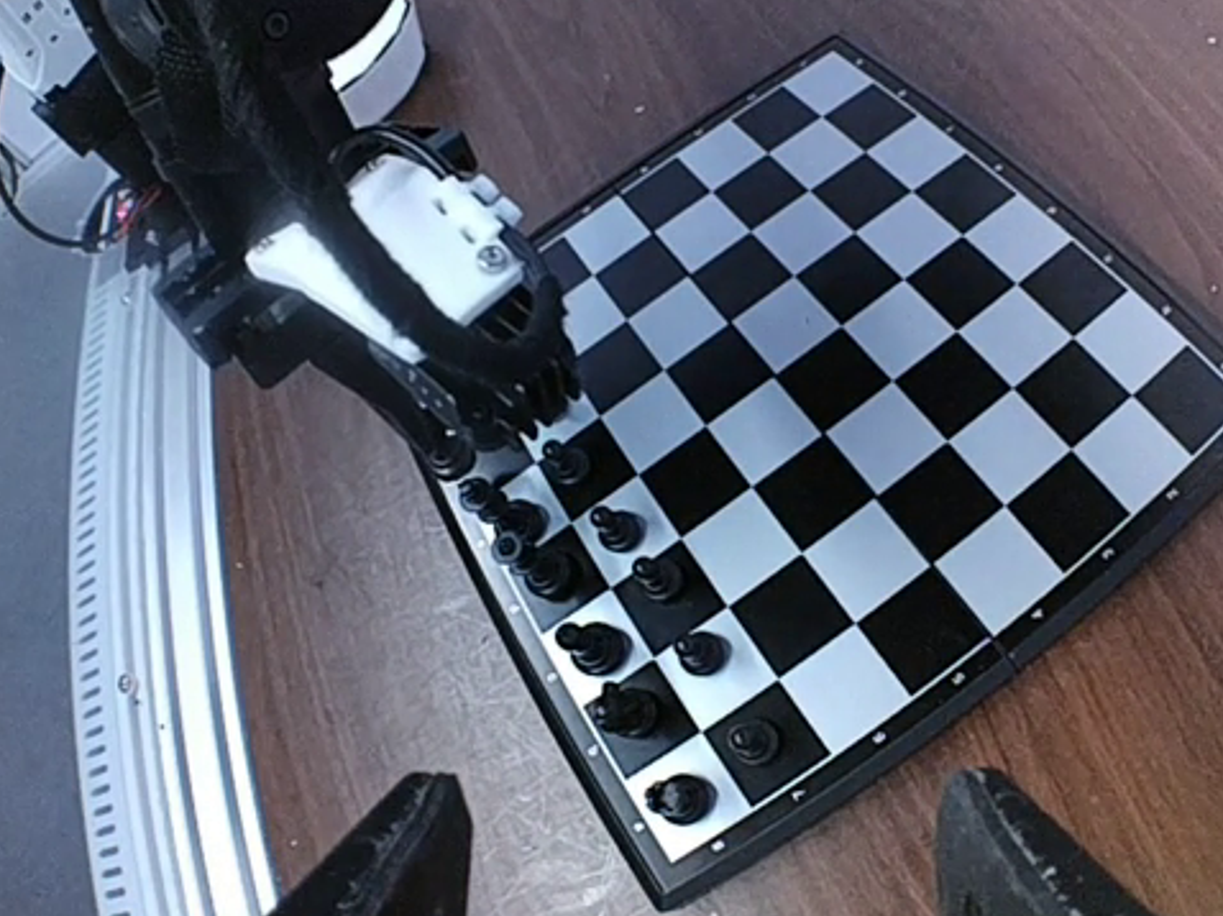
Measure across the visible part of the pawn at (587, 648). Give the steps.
True size ≈ 2.3 cm
Endpoints: (561, 648), (628, 648)
Size in pixels = 628 − 561 = 67 px
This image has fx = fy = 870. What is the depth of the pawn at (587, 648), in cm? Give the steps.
Distance from the camera = focal length × true size ÷ size in pixels = 870 × 2.3 ÷ 67 = 29.9 cm
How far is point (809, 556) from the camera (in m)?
0.292
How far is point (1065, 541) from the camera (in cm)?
26.8
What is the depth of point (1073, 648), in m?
0.264
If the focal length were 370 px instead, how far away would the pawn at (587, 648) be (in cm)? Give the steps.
Distance from the camera = focal length × true size ÷ size in pixels = 370 × 2.3 ÷ 67 = 12.7 cm
